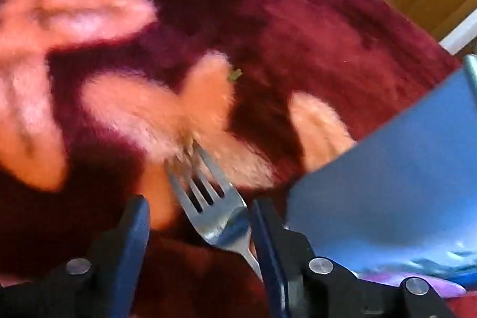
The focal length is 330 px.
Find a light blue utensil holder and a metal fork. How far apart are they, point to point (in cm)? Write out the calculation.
Light blue utensil holder: pixel (434, 195), depth ~ 8.3 cm
Metal fork: pixel (217, 216), depth ~ 13.8 cm
Offset in the image plane ~ 7.0 cm
Depth offset = 13.8 - 8.3 = 5.5 cm
Total distance = sqrt(offset in the image plane**2 + depth offset**2) = sqrt(7.0**2 + 5.5**2) = 8.9 cm
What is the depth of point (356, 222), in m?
0.115
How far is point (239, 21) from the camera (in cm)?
20.3
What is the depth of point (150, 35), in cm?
16.9
